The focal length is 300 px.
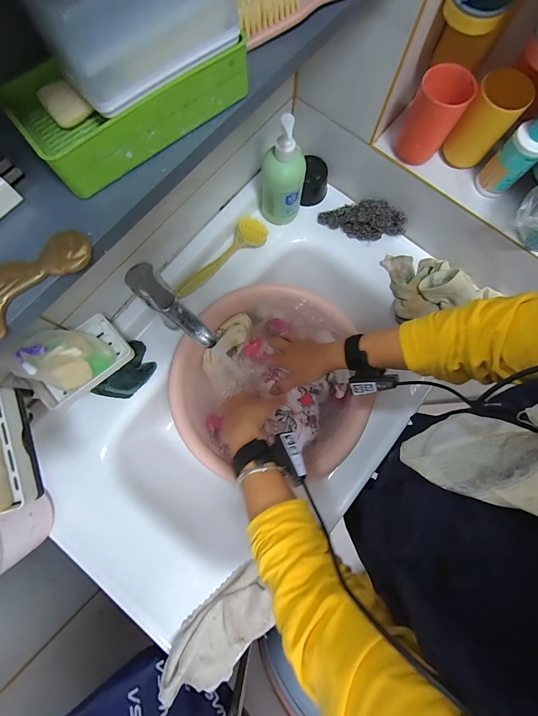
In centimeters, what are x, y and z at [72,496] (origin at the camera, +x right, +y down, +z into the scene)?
(-32.0, 22.6, 48.9)

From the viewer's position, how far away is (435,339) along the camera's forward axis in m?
0.341

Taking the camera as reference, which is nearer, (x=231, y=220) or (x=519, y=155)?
(x=519, y=155)

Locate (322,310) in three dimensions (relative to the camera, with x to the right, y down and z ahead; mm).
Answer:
(100, -90, 567)

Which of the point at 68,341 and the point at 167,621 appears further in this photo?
the point at 167,621

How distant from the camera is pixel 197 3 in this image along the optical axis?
0.200 meters

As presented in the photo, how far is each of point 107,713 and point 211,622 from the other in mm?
139

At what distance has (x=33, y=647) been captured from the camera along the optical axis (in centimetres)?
43.0

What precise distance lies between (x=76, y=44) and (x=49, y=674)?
688mm

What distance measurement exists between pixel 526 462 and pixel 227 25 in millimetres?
354

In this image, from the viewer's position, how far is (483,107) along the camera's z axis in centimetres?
39.2

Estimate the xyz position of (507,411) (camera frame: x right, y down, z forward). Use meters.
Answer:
(0.192, 0.043, 0.242)

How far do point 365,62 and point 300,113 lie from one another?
0.133 m

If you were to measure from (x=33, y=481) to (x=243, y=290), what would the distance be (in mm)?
412

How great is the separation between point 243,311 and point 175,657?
0.541 m

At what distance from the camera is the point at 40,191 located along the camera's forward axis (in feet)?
0.819

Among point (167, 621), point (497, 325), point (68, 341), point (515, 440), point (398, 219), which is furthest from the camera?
point (398, 219)

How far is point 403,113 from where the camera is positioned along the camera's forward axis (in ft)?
1.629

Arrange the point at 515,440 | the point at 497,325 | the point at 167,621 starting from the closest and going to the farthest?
the point at 515,440
the point at 497,325
the point at 167,621

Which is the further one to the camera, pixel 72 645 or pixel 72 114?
pixel 72 645

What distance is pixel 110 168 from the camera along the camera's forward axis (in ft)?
0.785

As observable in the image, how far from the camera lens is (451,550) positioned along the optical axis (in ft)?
0.710

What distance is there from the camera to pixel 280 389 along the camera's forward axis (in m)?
0.517
